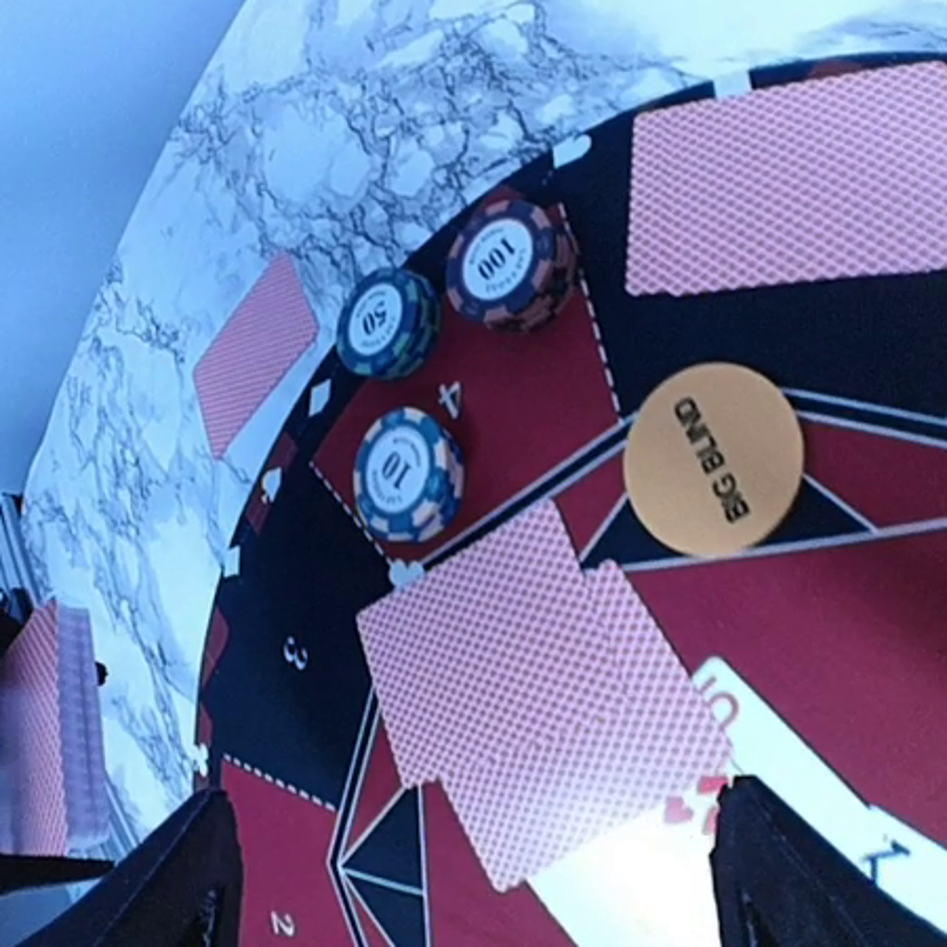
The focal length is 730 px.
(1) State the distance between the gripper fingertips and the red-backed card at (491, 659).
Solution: roughly 117 millimeters
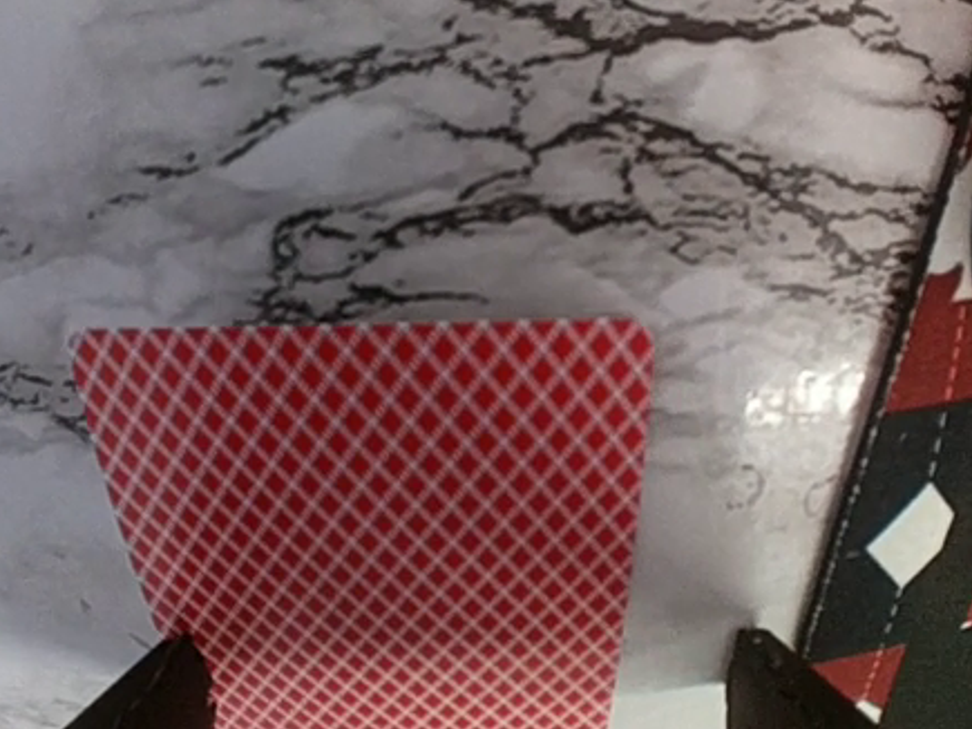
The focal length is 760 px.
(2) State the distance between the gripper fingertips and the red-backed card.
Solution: roughly 31 millimeters
